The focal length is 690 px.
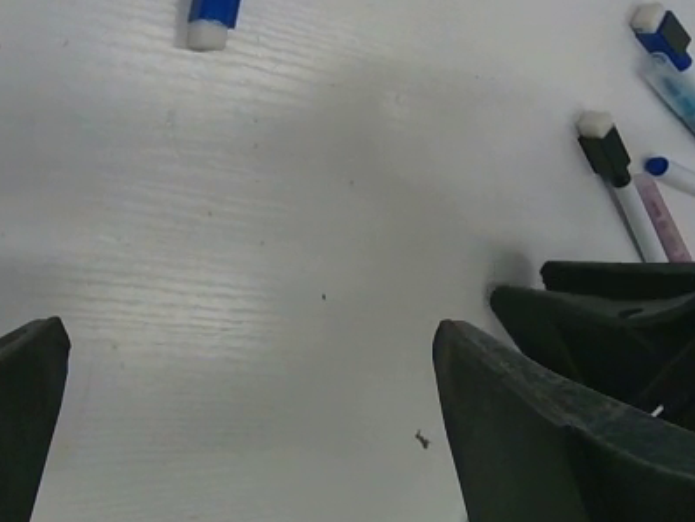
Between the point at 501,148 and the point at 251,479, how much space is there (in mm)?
171

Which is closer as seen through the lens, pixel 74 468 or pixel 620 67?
pixel 74 468

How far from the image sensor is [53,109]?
19.5cm

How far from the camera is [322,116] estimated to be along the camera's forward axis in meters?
0.25

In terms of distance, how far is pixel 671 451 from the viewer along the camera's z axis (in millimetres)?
80

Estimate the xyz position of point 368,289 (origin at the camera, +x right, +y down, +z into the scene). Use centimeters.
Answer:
(0.8, 1.2, 27.6)

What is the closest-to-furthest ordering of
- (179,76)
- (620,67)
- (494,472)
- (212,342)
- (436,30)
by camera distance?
(494,472) → (179,76) → (212,342) → (436,30) → (620,67)

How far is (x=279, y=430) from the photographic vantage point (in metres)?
0.27

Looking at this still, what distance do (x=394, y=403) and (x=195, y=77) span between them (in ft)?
0.53

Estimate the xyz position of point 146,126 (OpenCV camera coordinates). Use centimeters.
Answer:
(-6.4, -4.2, 21.2)

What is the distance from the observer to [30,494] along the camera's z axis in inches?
4.88

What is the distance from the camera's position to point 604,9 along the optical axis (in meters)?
0.31

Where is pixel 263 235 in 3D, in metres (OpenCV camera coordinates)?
(-0.030, -0.009, 0.244)

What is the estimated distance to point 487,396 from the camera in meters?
0.12

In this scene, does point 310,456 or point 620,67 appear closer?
point 310,456

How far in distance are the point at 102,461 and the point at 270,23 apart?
16.0cm

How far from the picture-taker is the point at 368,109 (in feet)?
0.84

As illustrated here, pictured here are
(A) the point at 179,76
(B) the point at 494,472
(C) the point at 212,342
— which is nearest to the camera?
(B) the point at 494,472

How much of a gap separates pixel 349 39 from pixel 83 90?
0.315ft

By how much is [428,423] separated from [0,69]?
0.22 m

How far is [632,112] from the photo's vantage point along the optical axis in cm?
33.8

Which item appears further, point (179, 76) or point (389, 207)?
point (389, 207)

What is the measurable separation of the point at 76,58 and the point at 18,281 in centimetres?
7.0
